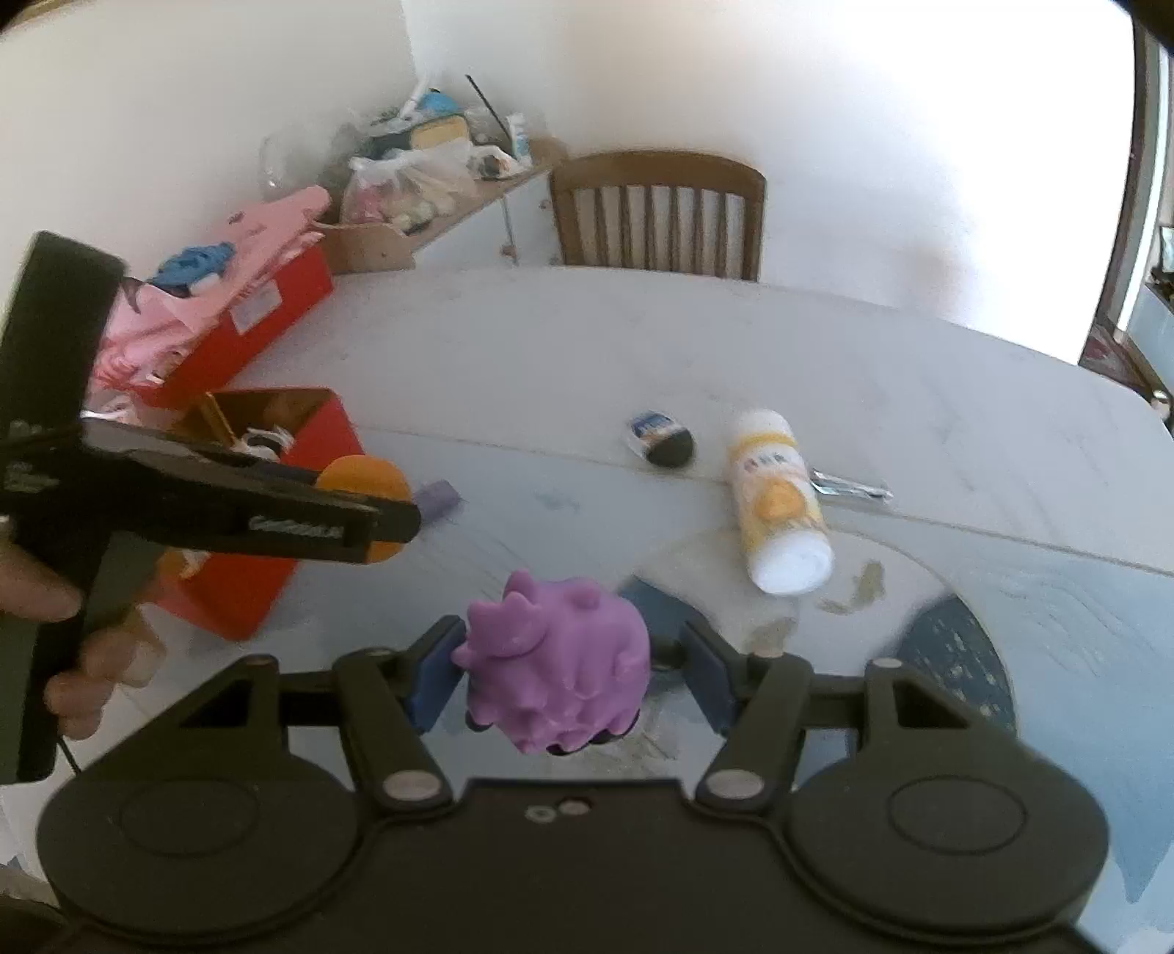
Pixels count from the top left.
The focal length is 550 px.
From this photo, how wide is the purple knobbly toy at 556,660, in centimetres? 4 centimetres
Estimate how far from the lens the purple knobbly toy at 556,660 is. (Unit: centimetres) 11 centimetres
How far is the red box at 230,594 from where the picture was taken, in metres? 0.28 metres
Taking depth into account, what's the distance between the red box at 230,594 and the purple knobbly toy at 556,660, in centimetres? 26 centimetres
